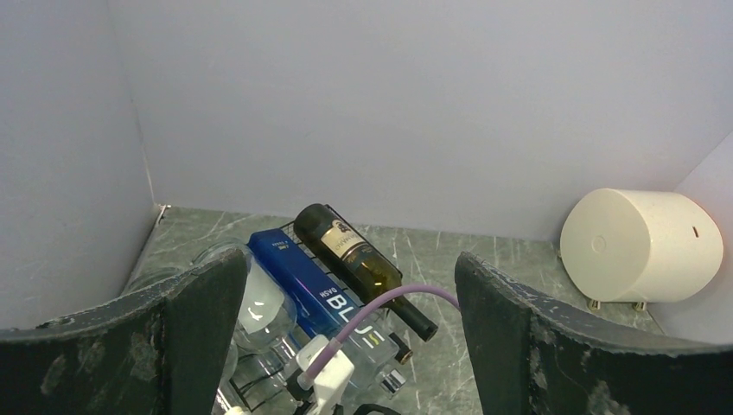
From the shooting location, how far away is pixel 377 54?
2.084ft

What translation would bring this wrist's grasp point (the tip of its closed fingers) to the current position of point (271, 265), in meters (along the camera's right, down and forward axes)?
(-0.134, 0.067, 0.410)

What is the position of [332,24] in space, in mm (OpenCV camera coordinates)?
(-54, -299, 599)

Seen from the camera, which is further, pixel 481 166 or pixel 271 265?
pixel 481 166

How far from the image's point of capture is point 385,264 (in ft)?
1.949

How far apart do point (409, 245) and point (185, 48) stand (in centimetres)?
59.2

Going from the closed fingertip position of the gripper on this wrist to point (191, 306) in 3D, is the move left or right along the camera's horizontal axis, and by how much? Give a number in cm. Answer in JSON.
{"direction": "left", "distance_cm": 3.9}

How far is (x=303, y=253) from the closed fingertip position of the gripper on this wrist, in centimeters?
45.2

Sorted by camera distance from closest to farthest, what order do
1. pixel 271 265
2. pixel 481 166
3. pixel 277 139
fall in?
pixel 271 265
pixel 277 139
pixel 481 166

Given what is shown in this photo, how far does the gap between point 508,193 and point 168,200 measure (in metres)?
0.770

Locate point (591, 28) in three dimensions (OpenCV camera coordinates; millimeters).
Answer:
(383, -307, 624)

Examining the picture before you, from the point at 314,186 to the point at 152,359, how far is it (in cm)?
74.9

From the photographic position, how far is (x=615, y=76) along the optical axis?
0.684 meters

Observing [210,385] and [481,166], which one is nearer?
[210,385]

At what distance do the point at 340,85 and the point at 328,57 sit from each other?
53 millimetres

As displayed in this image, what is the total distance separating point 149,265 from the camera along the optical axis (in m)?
0.709

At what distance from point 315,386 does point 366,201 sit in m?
0.585

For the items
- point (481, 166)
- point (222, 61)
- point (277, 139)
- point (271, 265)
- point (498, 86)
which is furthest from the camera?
point (481, 166)

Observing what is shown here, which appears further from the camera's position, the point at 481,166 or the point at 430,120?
the point at 481,166

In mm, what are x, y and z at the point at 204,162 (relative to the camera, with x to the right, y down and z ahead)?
(-330, -97, 761)

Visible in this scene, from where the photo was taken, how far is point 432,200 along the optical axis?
0.863 metres

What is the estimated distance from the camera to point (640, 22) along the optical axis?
0.621 meters

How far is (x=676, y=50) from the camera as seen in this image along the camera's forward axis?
0.657 meters

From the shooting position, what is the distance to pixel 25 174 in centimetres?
42.3

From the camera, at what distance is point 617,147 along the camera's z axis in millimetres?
792

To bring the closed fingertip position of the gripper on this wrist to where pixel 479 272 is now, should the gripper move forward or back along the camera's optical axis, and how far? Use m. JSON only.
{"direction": "back", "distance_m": 0.027}

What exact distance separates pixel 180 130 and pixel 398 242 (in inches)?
20.26
